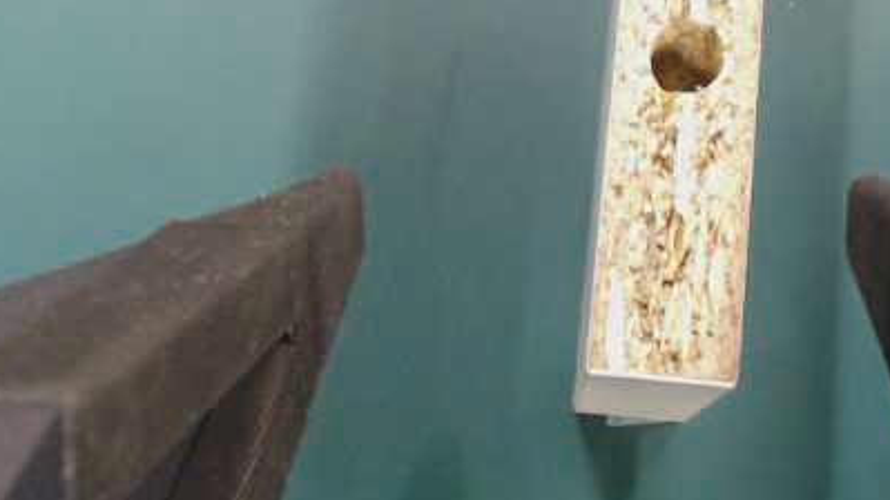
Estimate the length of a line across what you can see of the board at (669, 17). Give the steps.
Real span ≈ 1.5 cm
Edges: (614, 12), (760, 27)
Span in pixels = sqrt((760 - 614)^2 + (27 - 12)^2) = 147 px
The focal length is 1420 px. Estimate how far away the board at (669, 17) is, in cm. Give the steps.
Depth = focal length * real span / span in pixels = 1420 * 1.5 / 147 = 14.5 cm
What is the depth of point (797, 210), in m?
0.20
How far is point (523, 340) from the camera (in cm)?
18.9
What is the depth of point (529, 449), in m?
0.19
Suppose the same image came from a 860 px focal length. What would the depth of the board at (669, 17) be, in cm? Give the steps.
Depth = focal length * real span / span in pixels = 860 * 1.5 / 147 = 8.8 cm
